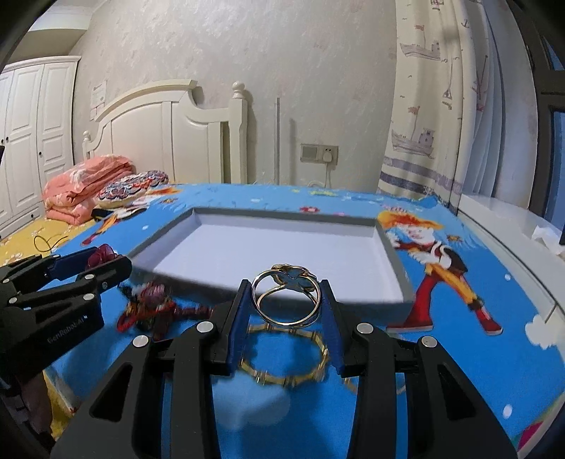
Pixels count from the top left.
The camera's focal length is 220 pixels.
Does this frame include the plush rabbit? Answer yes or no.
no
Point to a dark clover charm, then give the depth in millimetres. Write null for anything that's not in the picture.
column 288, row 300, 161 mm
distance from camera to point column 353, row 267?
about 245 mm
